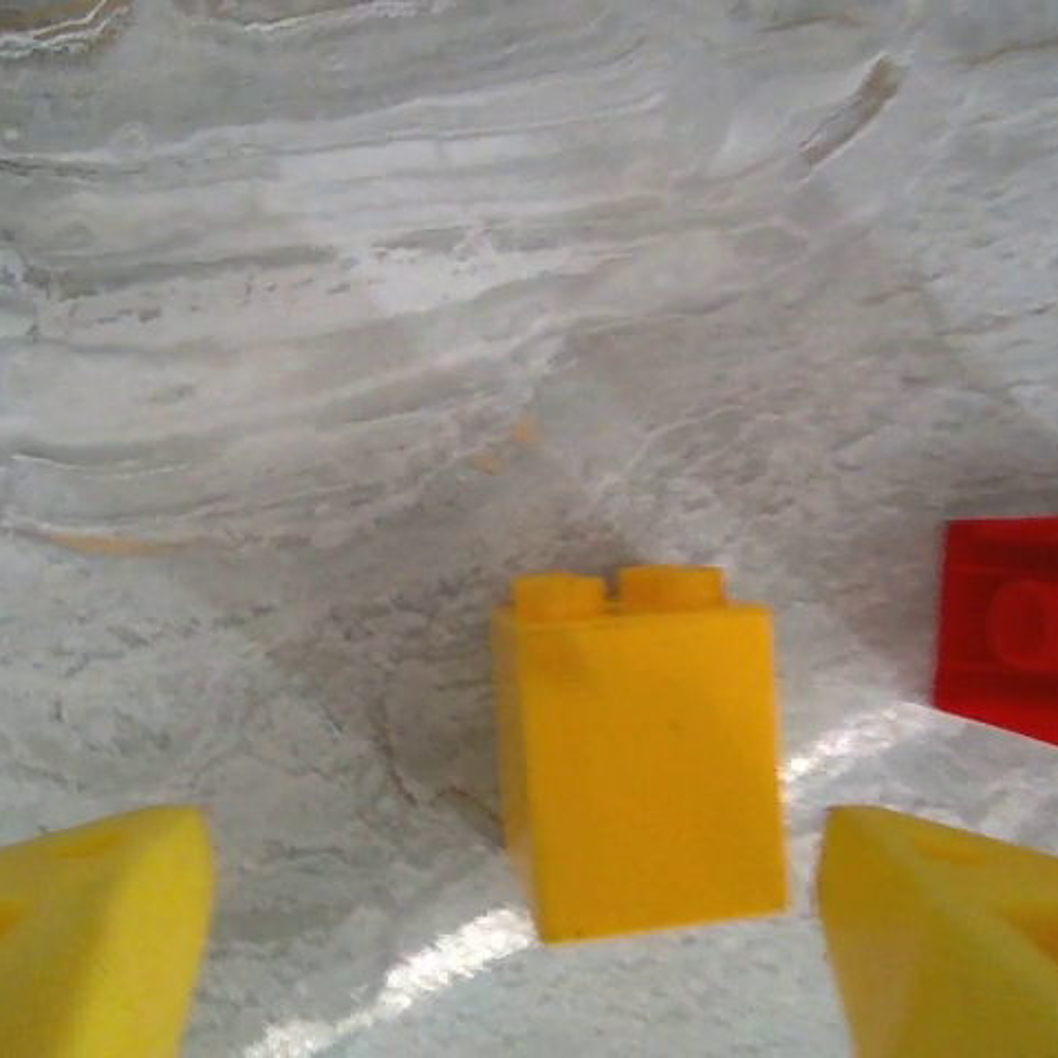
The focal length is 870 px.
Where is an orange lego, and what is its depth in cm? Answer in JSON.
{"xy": [635, 699], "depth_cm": 10.4}
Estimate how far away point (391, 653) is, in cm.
13.1
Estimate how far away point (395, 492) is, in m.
0.131
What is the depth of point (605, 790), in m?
0.103
